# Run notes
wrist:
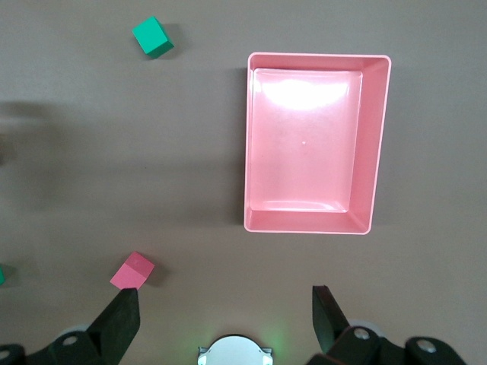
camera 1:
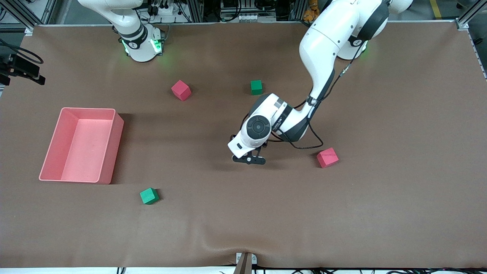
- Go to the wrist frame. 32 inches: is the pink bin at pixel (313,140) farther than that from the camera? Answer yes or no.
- No.
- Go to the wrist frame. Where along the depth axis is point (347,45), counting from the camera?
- The z-distance from the camera to point (347,45) is 22.6 inches.
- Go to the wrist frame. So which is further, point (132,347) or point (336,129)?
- Of point (132,347) and point (336,129), the more distant from the viewpoint is point (132,347).
